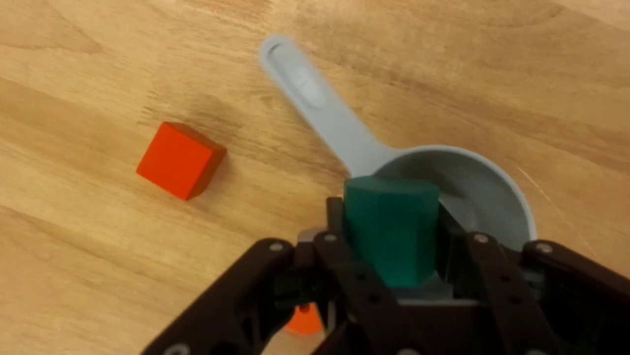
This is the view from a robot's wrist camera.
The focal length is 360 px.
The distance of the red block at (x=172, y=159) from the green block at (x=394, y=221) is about 125 mm.
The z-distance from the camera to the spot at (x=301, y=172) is 226 mm.
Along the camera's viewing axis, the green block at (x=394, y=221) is 137 mm out.
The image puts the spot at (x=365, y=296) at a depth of 89 mm.
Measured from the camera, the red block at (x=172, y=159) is 196 mm away.
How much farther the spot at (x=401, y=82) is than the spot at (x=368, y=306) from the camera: 133 mm.
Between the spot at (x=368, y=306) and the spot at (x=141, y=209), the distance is 190 mm.
